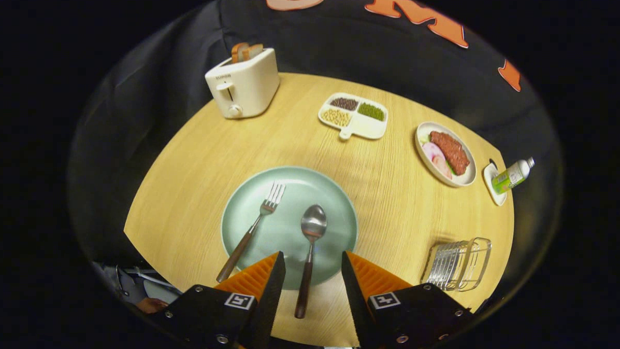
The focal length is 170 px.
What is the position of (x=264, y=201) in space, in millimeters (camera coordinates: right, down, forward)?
(-76, 52, 276)

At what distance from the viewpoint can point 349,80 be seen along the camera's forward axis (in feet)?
1.945

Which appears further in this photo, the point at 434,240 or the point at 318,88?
the point at 318,88

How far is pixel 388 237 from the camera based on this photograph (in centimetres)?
24.8

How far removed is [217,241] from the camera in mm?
247

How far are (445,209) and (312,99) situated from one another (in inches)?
18.46

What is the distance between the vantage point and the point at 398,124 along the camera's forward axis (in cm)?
40.4

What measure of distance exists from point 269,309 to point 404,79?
0.756m

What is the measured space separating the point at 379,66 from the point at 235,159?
61.3 centimetres

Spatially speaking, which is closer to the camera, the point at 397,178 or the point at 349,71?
the point at 397,178

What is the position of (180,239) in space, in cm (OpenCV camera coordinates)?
(-26.5, 14.4, 24.4)

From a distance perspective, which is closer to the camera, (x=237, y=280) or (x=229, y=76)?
(x=237, y=280)

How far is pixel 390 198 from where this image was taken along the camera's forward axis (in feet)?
0.942

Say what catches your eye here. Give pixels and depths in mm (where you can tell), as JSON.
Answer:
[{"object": "spoon", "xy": [310, 252], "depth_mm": 229}, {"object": "pale green plate", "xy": [335, 221], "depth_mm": 255}, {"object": "fork", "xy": [253, 231], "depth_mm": 236}, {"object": "green bottle", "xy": [512, 175]}, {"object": "wire cutlery holder", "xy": [457, 265]}, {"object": "cream toaster", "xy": [243, 83], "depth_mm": 286}]

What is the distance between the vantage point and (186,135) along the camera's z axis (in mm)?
397

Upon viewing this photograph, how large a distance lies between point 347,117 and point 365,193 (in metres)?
0.222

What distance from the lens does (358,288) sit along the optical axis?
0.079m

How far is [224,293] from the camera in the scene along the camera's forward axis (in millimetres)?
61
